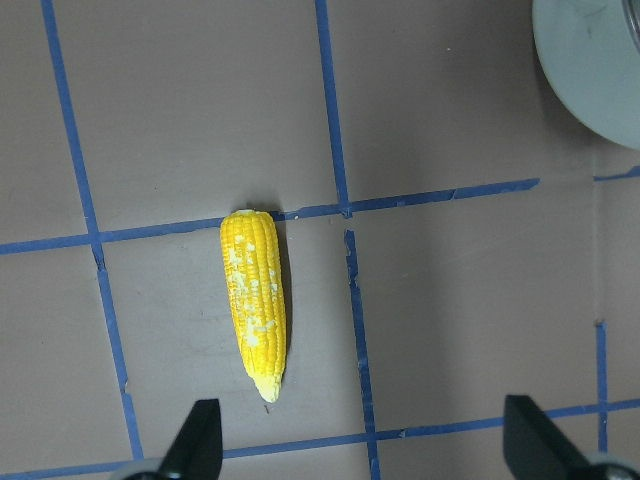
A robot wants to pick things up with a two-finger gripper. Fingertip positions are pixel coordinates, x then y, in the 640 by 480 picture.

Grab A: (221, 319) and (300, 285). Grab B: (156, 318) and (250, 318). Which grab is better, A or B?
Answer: A

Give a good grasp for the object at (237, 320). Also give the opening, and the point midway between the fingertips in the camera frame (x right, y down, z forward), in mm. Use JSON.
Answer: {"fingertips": [[223, 310], [296, 303]], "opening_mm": 70, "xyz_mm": [-59, 62, 438]}

